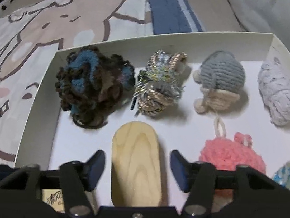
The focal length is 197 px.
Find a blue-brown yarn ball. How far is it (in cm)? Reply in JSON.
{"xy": [93, 86], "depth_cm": 20.0}
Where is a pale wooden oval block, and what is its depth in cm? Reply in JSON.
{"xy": [136, 170], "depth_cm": 16.2}
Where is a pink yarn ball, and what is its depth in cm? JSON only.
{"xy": [233, 154], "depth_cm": 13.7}
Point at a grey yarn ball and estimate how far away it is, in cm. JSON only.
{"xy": [222, 78], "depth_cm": 18.4}
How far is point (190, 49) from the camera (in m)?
0.245
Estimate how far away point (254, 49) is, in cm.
23.8
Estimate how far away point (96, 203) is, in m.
0.172
